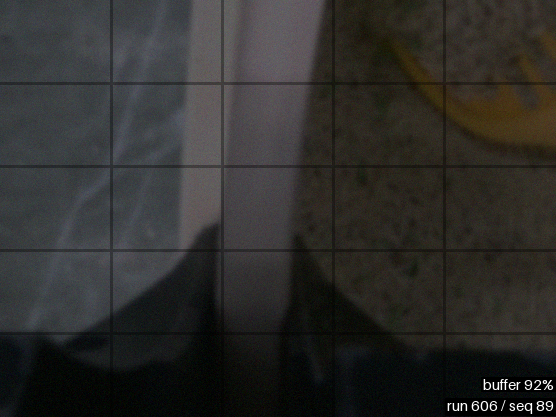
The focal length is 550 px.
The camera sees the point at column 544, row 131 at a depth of 18.6 cm.
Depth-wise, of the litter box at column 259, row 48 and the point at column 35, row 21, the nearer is the litter box at column 259, row 48.
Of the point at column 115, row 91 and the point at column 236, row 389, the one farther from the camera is the point at column 115, row 91.
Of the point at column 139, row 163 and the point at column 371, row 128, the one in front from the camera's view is the point at column 371, row 128.
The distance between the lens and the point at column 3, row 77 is 27.1 cm.
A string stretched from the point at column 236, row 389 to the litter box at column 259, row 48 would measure 5.8 cm.
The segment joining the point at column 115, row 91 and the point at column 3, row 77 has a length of 5.8 cm.
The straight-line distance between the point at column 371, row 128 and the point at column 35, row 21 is 17.4 cm.
